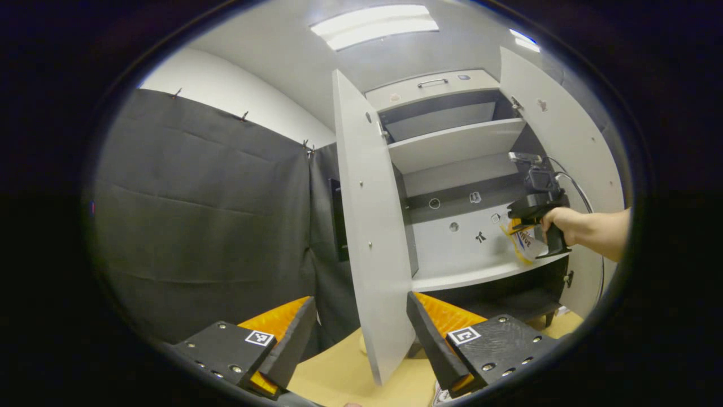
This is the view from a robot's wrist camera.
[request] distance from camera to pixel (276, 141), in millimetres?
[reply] Roughly 1142 millimetres.
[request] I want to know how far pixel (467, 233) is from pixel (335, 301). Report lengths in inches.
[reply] Just about 25.0 inches.
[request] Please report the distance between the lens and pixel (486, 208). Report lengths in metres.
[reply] 0.544 metres or so.
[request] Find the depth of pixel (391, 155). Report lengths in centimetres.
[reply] 56.8 centimetres.
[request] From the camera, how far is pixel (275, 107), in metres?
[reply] I'd estimate 1.487 metres.
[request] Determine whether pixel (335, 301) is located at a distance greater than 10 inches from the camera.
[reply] Yes
